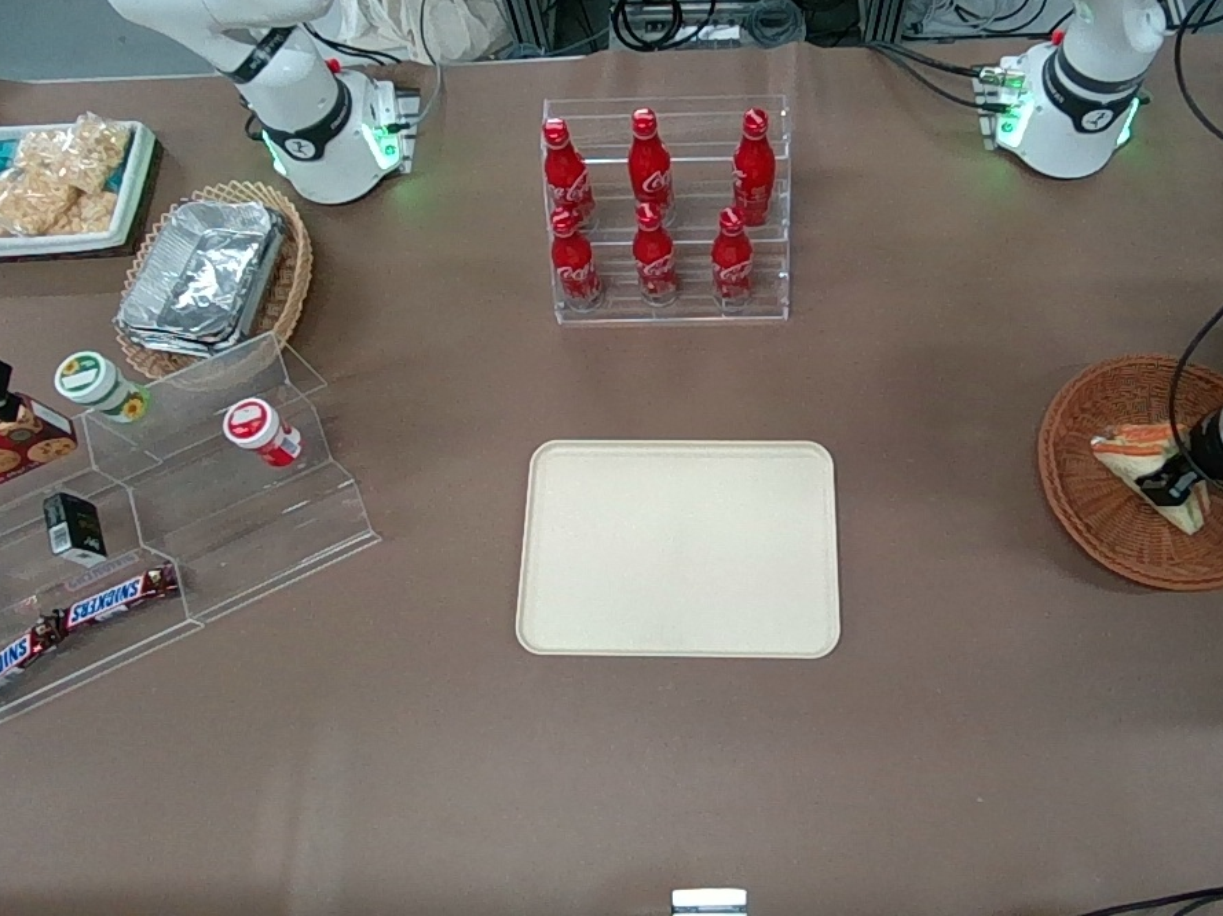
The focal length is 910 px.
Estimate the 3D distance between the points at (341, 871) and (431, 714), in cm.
17.6
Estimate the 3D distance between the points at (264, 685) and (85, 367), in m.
0.396
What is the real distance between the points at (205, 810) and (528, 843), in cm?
36.0
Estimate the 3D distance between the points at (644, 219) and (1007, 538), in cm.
56.6
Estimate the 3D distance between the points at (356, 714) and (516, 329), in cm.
50.8
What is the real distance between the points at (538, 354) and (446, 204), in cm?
28.1
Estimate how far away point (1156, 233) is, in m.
1.212
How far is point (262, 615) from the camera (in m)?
1.069
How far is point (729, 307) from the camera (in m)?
1.193
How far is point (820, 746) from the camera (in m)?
0.990
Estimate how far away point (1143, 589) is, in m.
1.031
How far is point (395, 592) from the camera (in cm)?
107.5
